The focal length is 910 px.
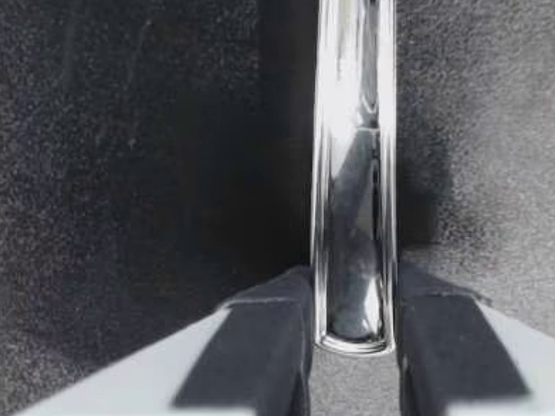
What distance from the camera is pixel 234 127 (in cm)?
16.2

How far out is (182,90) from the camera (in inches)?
6.31

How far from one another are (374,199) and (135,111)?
4.4cm

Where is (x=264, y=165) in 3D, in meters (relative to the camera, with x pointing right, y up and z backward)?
(-0.002, 0.008, -0.165)

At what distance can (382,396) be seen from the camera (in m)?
0.18

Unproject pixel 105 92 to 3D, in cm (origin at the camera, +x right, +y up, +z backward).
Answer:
(-2.9, 2.0, -16.0)

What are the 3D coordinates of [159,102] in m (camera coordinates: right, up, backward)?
(-0.020, 0.018, -0.161)

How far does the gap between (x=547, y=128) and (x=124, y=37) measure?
0.08 metres

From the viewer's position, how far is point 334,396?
179 mm

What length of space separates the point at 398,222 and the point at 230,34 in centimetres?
4.6

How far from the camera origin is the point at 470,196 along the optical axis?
168 mm

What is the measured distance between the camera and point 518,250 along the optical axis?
0.563 feet

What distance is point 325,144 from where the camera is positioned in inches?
5.99

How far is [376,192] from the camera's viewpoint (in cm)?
15.2

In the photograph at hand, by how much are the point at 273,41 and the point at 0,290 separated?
2.63 inches

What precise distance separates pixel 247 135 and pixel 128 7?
29 millimetres

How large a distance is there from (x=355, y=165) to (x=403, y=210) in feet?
0.07

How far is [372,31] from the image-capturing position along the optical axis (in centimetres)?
14.9
